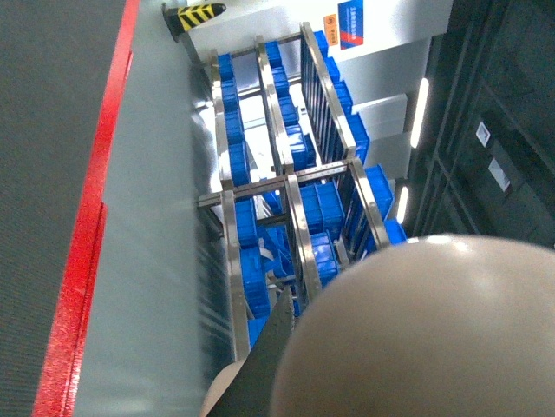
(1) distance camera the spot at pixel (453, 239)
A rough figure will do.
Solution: Estimated at 0.08 m.
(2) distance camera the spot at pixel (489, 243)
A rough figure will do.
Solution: Estimated at 0.08 m.
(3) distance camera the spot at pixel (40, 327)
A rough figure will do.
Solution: Estimated at 0.22 m.
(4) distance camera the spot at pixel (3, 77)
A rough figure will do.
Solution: Estimated at 0.24 m.
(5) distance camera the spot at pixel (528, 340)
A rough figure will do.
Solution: Estimated at 0.06 m.
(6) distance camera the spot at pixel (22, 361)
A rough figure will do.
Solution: Estimated at 0.20 m.
